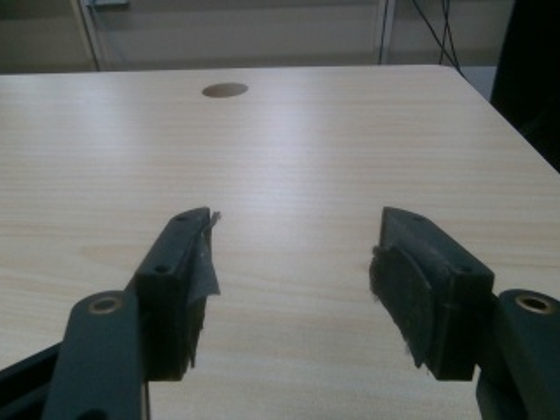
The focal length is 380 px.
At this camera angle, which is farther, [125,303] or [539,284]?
[539,284]

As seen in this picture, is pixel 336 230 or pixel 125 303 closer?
pixel 125 303

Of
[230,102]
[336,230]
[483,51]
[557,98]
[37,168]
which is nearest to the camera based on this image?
[336,230]

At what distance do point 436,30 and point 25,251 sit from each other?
159.2cm

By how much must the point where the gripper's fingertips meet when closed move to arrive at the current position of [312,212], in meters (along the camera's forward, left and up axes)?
(0.118, -0.016, 0.005)

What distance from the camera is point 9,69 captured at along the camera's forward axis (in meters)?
1.607

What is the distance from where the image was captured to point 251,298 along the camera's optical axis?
0.177m

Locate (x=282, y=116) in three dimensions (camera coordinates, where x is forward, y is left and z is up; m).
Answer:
(0.359, -0.002, 0.088)

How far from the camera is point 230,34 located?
156.0cm

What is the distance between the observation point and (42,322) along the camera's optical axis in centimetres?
16.9

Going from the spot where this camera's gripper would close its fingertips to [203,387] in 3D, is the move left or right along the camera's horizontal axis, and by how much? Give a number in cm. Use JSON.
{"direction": "left", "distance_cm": 3.2}

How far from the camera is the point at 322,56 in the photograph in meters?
1.580

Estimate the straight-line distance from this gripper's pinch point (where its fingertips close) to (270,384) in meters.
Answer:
0.066

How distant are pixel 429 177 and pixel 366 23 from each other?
1.420m

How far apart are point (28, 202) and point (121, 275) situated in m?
0.113

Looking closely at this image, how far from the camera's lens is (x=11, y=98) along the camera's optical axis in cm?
45.7

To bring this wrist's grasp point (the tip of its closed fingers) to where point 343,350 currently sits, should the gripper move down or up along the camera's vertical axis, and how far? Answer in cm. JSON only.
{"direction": "down", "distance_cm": 5.0}

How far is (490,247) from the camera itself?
0.200m

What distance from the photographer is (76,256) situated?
206 millimetres

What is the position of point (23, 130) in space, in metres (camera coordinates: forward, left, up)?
(0.360, 0.253, 0.079)

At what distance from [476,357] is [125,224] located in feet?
0.666

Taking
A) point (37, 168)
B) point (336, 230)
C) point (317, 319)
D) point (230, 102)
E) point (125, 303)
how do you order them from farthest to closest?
point (230, 102)
point (37, 168)
point (336, 230)
point (317, 319)
point (125, 303)

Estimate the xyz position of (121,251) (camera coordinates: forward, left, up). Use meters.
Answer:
(0.209, 0.089, -0.023)

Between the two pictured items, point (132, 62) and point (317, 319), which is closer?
point (317, 319)

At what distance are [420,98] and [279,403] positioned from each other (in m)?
0.327

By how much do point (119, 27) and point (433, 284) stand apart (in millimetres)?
1792

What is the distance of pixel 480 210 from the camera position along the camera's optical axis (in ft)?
0.743
